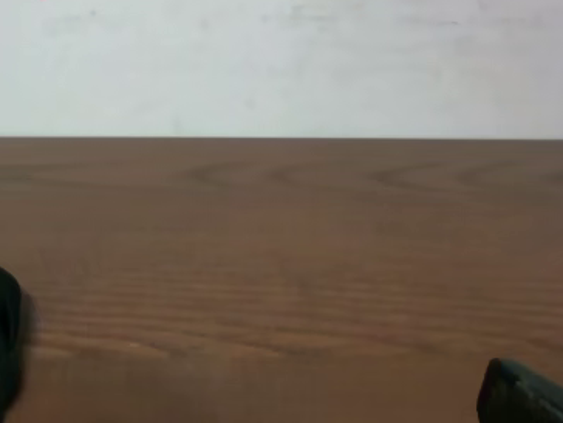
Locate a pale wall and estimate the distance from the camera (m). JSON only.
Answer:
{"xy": [229, 20], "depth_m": 0.552}

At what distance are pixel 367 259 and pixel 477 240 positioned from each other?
10.8 cm

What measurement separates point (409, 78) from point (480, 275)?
28.3cm

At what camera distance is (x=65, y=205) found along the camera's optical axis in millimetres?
462

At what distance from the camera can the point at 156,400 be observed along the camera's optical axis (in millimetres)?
288

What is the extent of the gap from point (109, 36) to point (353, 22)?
27.4cm

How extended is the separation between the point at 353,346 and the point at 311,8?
380mm

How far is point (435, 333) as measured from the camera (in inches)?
13.95

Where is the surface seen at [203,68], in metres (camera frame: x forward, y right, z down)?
(0.575, -0.092, -0.165)

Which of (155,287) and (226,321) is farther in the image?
(155,287)

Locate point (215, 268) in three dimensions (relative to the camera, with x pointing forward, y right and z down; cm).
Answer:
(39.6, -5.3, 4.5)

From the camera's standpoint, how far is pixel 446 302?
0.383 m

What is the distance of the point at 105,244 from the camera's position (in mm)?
413

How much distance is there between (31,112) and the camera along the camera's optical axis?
57.7 centimetres

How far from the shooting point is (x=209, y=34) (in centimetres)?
55.7

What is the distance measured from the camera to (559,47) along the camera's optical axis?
609mm

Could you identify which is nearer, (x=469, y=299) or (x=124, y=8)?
(x=469, y=299)

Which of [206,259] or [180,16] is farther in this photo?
[180,16]
